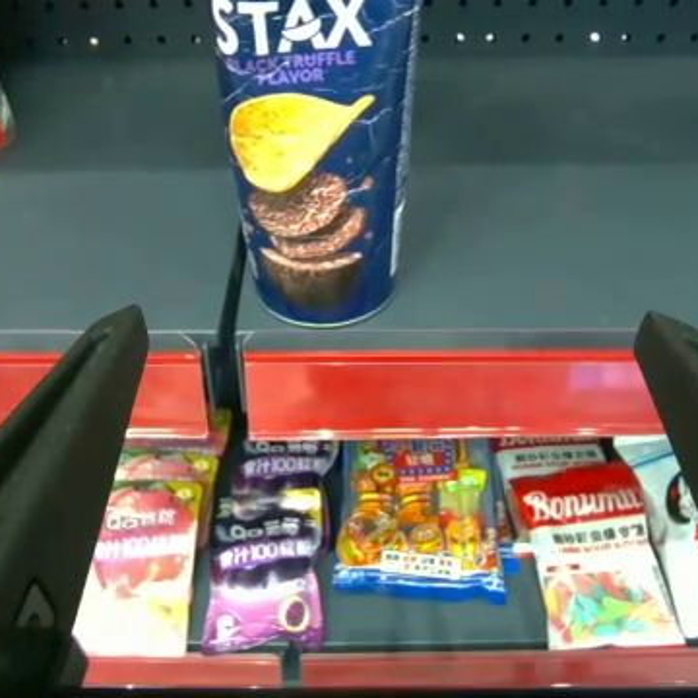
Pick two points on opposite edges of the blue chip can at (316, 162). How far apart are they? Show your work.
Physical size ~ 6.4 cm
Edge pixels: (233, 162), (406, 162)
Apparent size = 406 - 233 = 173 px
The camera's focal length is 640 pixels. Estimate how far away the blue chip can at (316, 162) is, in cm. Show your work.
Distance from the camera = focal length * physical size / apparent size = 640 * 6.4 / 173 = 23.7 cm
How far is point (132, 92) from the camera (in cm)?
43.8
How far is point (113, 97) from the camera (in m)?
0.43
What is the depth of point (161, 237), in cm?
33.0
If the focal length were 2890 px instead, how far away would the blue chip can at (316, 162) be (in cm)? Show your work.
Distance from the camera = focal length * physical size / apparent size = 2890 * 6.4 / 173 = 106.9 cm
